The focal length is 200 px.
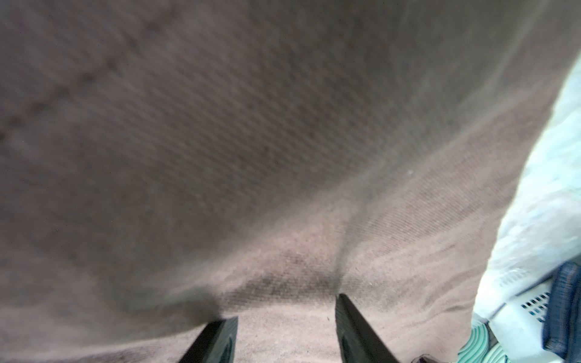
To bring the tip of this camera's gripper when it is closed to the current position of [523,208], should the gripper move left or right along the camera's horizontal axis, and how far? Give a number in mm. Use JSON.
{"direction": "right", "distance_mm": 169}

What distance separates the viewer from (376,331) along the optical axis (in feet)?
0.507

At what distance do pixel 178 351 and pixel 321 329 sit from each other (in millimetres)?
75

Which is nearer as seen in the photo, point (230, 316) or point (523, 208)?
point (230, 316)

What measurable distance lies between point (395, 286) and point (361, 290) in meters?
0.027

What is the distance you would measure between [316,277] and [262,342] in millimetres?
51

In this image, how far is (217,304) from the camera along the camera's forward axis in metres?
0.078

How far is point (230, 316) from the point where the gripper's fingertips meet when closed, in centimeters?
2.6

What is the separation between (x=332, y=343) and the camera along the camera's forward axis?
0.441 ft

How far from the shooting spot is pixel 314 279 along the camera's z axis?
8.8cm

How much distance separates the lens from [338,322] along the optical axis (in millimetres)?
90

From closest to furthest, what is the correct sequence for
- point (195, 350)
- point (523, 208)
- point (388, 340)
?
1. point (195, 350)
2. point (523, 208)
3. point (388, 340)

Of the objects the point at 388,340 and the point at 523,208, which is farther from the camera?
the point at 388,340

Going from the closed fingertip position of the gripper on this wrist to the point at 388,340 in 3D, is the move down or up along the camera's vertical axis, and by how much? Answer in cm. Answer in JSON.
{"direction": "down", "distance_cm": 8.2}

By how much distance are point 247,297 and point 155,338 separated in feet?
0.119

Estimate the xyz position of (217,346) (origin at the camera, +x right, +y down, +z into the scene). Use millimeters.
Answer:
(-22, 48, 65)

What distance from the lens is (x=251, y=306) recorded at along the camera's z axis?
85 mm

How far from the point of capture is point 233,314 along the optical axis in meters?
0.081

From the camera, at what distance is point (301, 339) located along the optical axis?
11.9 centimetres

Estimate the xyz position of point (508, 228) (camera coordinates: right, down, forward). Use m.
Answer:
(0.175, 0.031, 0.160)

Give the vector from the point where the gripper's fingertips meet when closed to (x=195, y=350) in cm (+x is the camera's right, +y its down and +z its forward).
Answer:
(-2.7, -0.4, -3.2)

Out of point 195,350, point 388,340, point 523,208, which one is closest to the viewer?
point 195,350

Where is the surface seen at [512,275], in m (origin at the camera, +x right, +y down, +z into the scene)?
(0.325, 0.118, 0.291)

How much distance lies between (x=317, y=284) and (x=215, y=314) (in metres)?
0.044

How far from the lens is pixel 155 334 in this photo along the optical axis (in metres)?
0.076

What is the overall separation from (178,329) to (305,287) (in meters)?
0.052
